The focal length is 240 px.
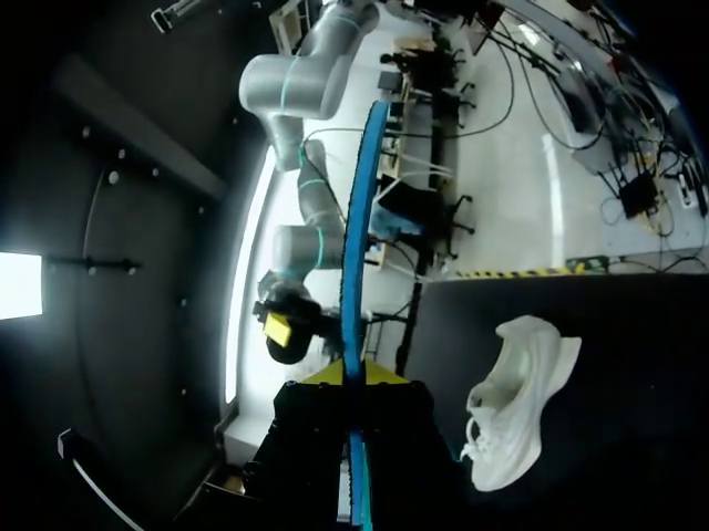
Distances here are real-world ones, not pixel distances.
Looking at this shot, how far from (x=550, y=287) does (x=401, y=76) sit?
4618 mm

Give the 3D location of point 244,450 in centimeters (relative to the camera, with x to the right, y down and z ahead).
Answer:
(-172.1, 278.8, 253.2)

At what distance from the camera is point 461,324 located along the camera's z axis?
0.554m

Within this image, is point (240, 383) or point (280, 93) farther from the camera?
point (240, 383)

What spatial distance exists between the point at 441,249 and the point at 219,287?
3.007 metres

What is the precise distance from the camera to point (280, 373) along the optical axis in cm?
318.9

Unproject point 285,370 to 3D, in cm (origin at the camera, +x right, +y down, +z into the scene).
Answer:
(-104.6, 147.8, 318.7)

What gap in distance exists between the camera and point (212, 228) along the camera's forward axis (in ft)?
9.413

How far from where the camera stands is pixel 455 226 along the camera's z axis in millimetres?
2188

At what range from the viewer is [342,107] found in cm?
329.7

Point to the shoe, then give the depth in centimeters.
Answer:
[522, 398], 18.6 centimeters

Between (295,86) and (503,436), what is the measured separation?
0.575 meters

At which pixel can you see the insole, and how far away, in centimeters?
(357,242), 8.3 centimeters

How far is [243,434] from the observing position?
2723mm

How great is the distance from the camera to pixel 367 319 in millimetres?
2784

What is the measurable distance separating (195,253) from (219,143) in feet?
5.553

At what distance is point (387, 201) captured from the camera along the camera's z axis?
2054 millimetres

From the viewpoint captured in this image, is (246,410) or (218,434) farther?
(246,410)
